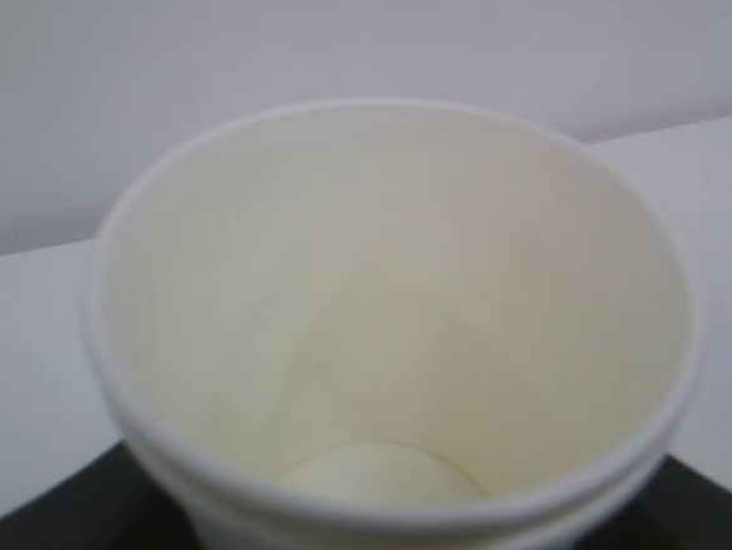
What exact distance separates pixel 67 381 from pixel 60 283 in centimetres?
6.2

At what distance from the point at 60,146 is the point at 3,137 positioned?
0.024m

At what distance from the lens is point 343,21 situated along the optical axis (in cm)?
30.6

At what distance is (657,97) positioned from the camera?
41.5 centimetres

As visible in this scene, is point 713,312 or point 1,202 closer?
point 713,312

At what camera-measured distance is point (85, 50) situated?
27.4 cm

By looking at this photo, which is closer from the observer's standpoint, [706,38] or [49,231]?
[49,231]

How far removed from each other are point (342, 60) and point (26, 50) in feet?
0.476

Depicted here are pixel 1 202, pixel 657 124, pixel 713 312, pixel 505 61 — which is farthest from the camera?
pixel 657 124

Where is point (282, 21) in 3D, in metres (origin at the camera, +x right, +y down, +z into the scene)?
(-0.041, -0.123, 0.296)

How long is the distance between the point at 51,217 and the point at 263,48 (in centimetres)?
13.8

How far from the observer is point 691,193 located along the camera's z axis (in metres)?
0.333

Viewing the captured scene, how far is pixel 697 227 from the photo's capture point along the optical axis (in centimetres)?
30.5

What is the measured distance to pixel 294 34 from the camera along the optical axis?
0.302 m

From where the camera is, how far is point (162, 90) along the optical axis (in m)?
0.296

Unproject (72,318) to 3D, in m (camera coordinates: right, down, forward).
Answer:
(-0.117, 0.017, 0.249)

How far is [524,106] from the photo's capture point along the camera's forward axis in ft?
1.243

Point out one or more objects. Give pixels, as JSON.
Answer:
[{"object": "cup", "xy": [395, 322]}]
